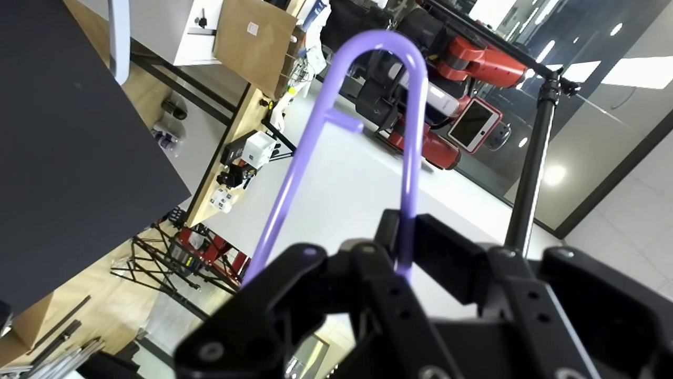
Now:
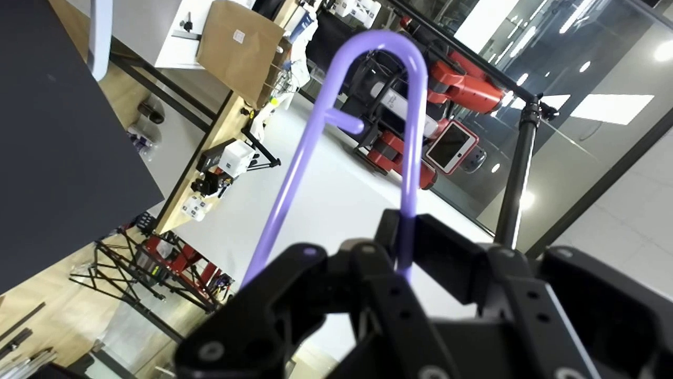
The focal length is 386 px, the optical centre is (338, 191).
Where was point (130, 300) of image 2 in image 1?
[168, 290]
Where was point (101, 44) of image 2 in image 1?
[121, 47]
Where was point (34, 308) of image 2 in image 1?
[81, 301]
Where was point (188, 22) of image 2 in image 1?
[202, 18]
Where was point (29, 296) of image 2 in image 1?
[75, 290]
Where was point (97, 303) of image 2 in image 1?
[138, 294]
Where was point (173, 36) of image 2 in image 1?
[189, 33]
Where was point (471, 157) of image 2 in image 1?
[495, 133]
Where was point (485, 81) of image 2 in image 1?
[506, 55]
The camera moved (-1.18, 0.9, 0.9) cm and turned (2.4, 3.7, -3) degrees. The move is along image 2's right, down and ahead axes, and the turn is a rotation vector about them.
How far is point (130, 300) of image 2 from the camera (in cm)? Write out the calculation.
Same point in image 1: (168, 290)
Lens distortion: small
Without the rotation = (168, 290) rotated by (-2.4, -3.7, 3) degrees = (129, 301)
Disparity in x = 129 - 130 = -1 px, too small to triangulate
Depth ~ 338.6 cm
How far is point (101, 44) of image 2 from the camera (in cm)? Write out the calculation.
Same point in image 1: (121, 47)
Lens distortion: small
Without the rotation = (121, 47) rotated by (-2.4, -3.7, 3) degrees = (98, 48)
Disparity in y = 48 - 44 = 4 px, too small to triangulate
Depth ~ 86.5 cm
